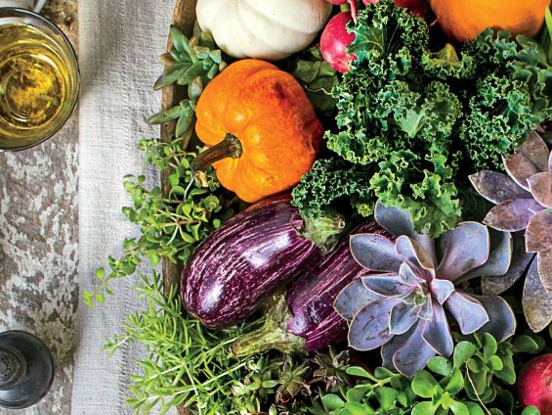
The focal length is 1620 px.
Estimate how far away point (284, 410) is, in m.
0.932
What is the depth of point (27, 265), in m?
1.083
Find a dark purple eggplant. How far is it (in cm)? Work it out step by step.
Pixel: (248, 263)
Edges: (188, 309), (301, 220)
Size in the image = sqrt((301 - 188)**2 + (309 - 220)**2) = 144 px
Actual size ~ 8.2 cm
Depth = focal length * actual size / size in the image = 1620 * 8.2 / 144 = 92.2 cm
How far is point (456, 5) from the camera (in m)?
0.879
